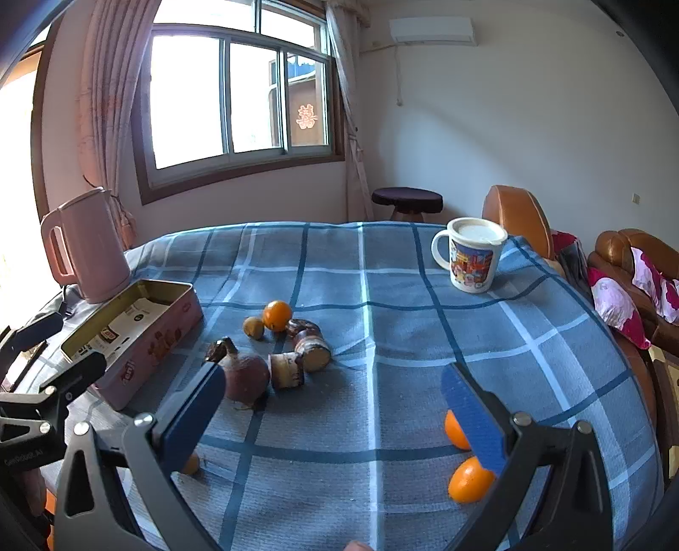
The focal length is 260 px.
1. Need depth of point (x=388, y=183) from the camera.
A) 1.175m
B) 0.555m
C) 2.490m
C
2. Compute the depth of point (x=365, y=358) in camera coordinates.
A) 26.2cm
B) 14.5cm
A
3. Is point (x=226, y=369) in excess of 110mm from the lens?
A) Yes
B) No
A
